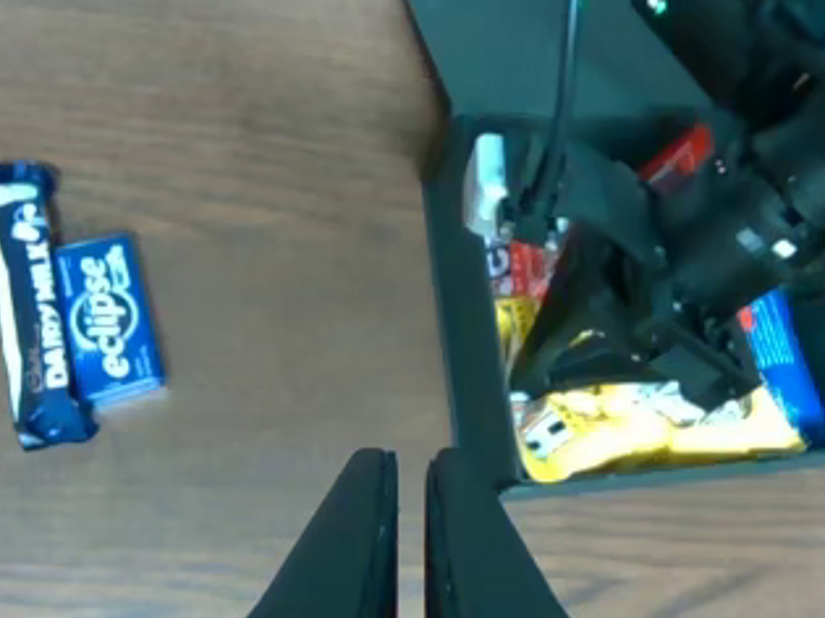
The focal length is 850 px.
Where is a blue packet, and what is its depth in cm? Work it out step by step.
Location: (106, 307)
Edge pixels: (91, 242), (122, 399)
Size in pixels = sqrt((122 - 91)^2 + (399 - 242)^2) = 160 px
Real size ≈ 7.9 cm
Depth = focal length * real size / size in pixels = 850 * 7.9 / 160 = 42.0 cm
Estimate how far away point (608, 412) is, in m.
0.40
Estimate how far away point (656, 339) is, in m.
0.32
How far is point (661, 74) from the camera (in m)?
0.49
